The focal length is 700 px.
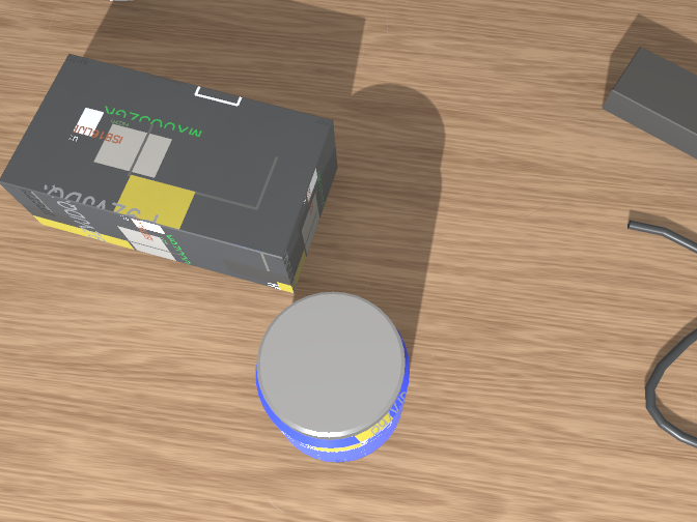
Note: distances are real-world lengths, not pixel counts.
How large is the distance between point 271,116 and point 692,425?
34.4 centimetres

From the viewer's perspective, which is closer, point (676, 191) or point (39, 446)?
point (39, 446)

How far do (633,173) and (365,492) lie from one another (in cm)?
30.4

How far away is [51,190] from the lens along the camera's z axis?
45.0 cm

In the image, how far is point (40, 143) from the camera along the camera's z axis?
0.463 metres

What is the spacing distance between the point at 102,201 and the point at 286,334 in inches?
6.32

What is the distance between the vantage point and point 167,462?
0.450 m

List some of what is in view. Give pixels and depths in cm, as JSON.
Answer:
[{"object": "box", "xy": [690, 113], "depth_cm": 50.5}, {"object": "jar", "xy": [333, 376], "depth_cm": 36.4}]

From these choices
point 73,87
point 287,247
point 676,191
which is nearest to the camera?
point 287,247

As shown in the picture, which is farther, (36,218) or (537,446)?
(36,218)

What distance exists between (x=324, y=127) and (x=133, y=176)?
12.6cm

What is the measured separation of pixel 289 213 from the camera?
0.439 m

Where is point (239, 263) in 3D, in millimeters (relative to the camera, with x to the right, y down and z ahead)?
(-72, 2, 463)

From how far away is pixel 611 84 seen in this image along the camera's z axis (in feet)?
1.791

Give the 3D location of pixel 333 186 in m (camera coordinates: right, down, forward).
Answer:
(-0.011, -0.055, 0.519)

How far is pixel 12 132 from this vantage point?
21.44 inches

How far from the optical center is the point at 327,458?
419 millimetres

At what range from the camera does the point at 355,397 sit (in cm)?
35.9
